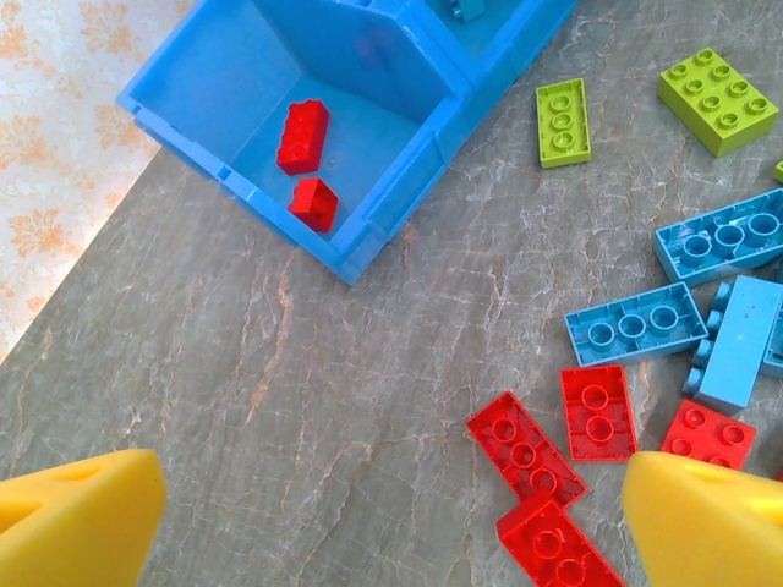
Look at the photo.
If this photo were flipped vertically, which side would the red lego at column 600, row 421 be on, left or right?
right
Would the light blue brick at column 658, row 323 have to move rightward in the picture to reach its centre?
no
